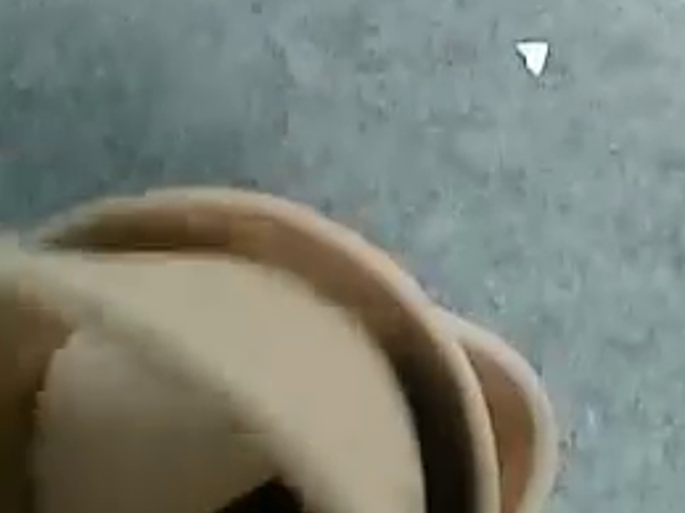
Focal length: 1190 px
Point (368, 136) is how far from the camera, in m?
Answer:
Its depth is about 0.356 m.
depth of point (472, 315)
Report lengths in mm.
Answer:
About 329 mm from the camera.
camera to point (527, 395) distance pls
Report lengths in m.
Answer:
0.315 m, roughly.
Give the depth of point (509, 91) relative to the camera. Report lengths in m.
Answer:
About 0.359 m.
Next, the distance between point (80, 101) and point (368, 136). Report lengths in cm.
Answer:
It's about 8.8 cm.
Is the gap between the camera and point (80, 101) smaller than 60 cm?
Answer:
yes
